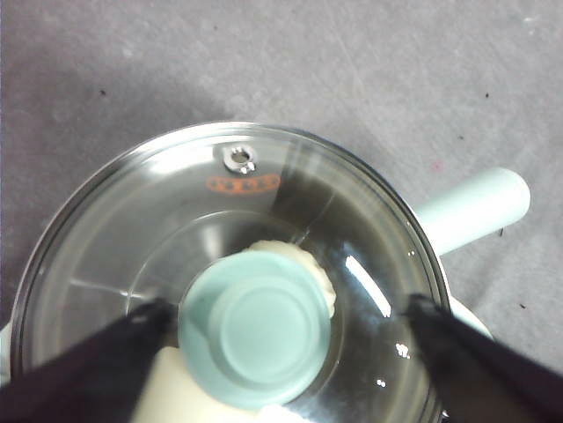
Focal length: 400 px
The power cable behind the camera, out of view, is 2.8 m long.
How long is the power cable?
2.8 m
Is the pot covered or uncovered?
Covered with a lid
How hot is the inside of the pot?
The photo can't show how hot the inside of the pot is.
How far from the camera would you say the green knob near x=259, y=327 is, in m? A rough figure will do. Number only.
0.11
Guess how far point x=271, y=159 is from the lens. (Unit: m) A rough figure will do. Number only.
0.17
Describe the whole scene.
A pot with a mint-green handle sits on a grey, speckled surface, covered by a clear glass lid with a metal rim and a mint-green knob. Some pale items can be seen through the glass. Two dark, blurry shapes, likely gripper fingers, reach in from the lower left and lower right.
